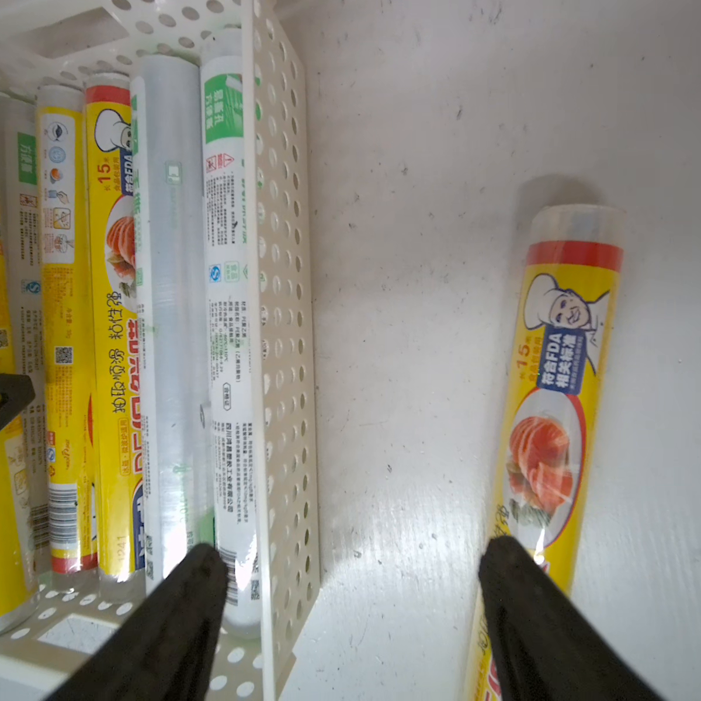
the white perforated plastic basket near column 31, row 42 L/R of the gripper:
left
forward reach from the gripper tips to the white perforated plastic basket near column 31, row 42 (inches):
8.4
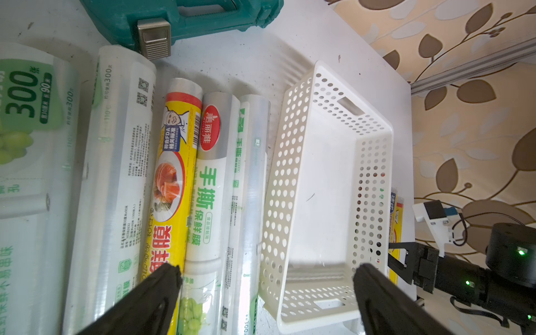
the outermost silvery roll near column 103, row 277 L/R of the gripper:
left
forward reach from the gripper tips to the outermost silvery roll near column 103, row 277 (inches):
1.4
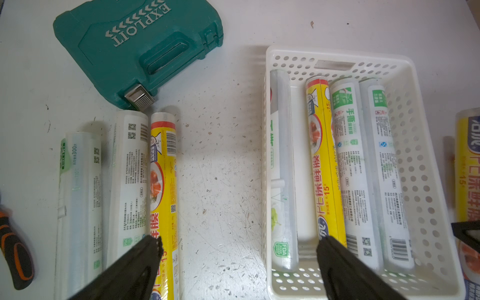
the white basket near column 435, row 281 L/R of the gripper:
right
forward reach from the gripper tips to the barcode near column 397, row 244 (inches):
4.0
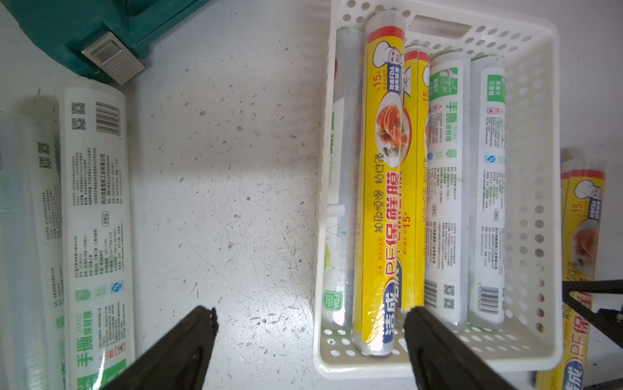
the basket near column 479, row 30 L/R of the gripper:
right
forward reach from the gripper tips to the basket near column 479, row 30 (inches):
9.1
